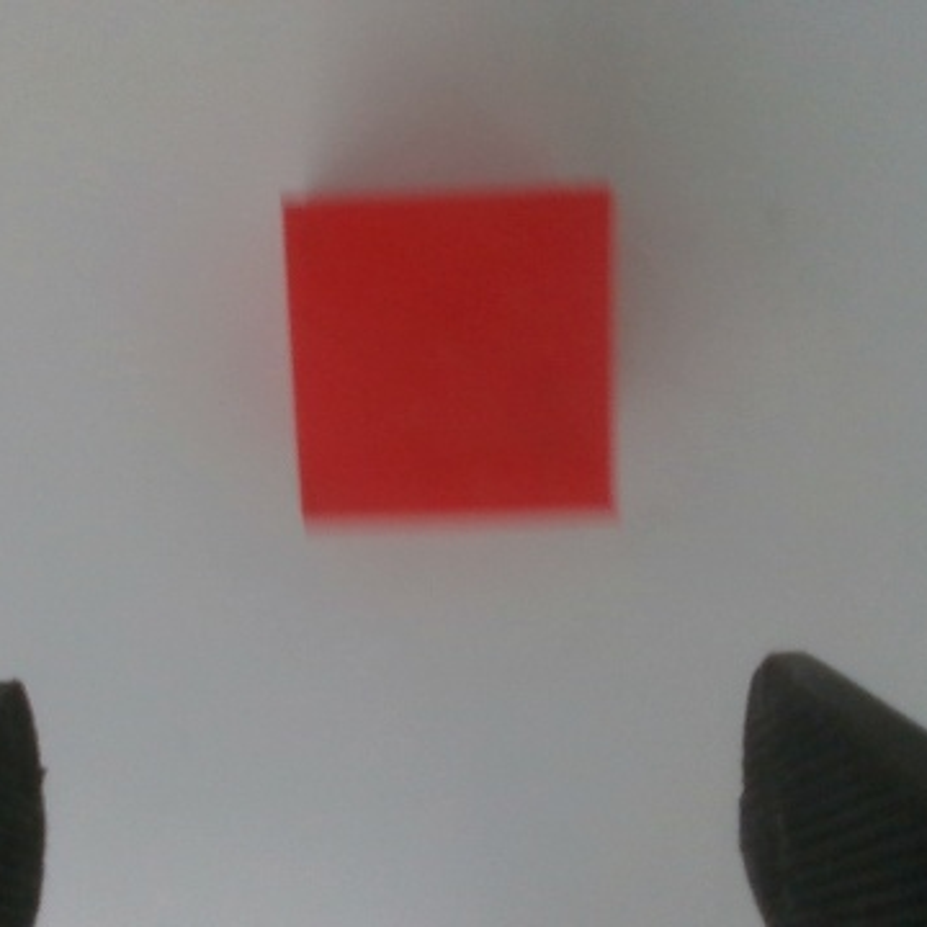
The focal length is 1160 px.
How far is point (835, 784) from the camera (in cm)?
9.8
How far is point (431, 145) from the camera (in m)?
0.22
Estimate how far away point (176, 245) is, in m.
0.22
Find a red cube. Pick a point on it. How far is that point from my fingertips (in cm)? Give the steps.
Where the fingertips would meet: at (401, 768), depth: about 11.9 cm
Red cube: at (451, 287), depth: about 16.9 cm
Forward = object depth - fingertip depth = 16.9 - 11.9 = 5.0 cm
Right of the fingertips: about 0.9 cm
Down from the fingertips: about -5.7 cm
Distance = sqrt(forward^2 + right^2 + down^2) = sqrt(5.0^2 + 0.9^2 + (-5.7)^2) = 7.6 cm
